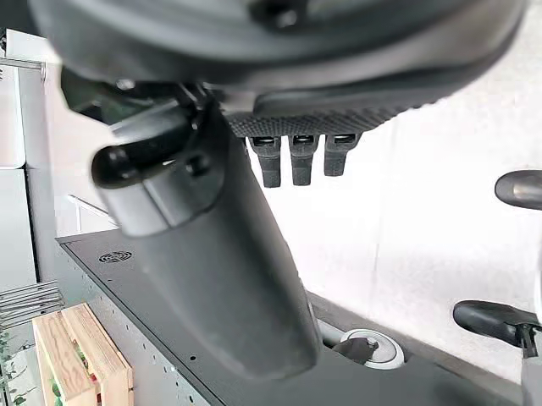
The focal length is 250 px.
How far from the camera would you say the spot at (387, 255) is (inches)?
23.7 in

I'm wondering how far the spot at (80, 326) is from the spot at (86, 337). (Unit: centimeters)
3.2 cm

